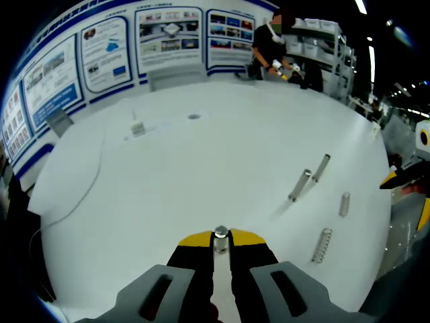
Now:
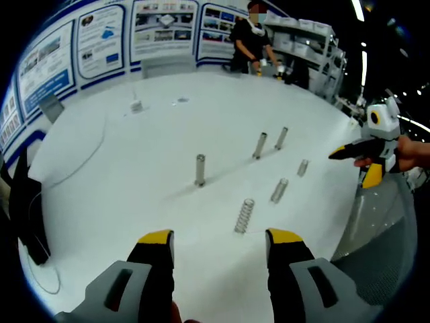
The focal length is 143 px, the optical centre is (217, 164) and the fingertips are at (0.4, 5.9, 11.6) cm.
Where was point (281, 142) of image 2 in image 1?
[320, 173]
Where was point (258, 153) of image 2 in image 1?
[296, 193]
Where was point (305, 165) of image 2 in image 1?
[347, 200]
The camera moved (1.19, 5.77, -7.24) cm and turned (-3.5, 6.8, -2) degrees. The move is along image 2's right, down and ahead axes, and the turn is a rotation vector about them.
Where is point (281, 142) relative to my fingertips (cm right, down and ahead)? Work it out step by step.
Same point in image 1: (320, 173)
Lens distortion: too large to triangulate
Estimated depth ≈ 30.2 cm
Right of the camera ≈ 14.8 cm
Down from the camera ≈ -5.1 cm
From the fingertips = (right, down, depth) - fingertips = (14.8, -5.1, 30.2) - (0.4, 5.9, 11.6) = (14.4, -11.0, 18.6) cm
If I closed now, would that point be between the fingertips? no
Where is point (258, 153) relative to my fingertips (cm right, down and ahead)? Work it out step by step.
Same point in image 1: (296, 193)
Lens distortion: too large to triangulate
Estimated depth ≈ 27.3 cm
Right of the camera ≈ 8.0 cm
Down from the camera ≈ -2.3 cm
From the fingertips = (right, down, depth) - fingertips = (8.0, -2.3, 27.3) - (0.4, 5.9, 11.6) = (7.6, -8.2, 15.7) cm
If I closed now, would that point be between the fingertips? no
